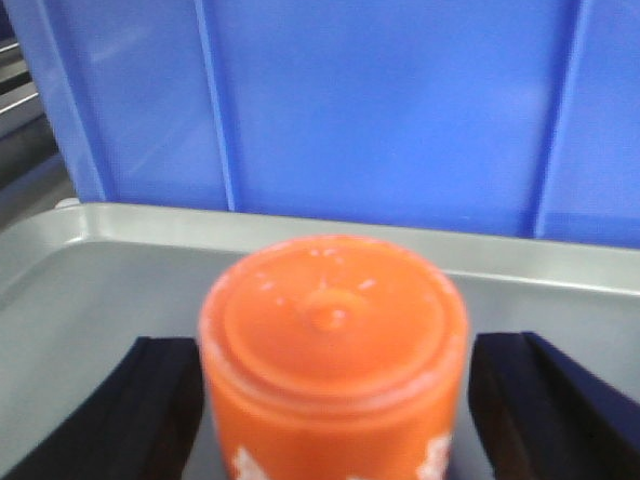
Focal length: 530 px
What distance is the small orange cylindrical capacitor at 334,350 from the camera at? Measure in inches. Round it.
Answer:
about 3in
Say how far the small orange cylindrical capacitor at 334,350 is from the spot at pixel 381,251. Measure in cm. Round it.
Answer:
about 3cm
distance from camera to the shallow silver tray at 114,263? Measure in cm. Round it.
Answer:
about 25cm
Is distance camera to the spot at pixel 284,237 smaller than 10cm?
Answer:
no
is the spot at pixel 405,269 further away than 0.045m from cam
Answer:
yes
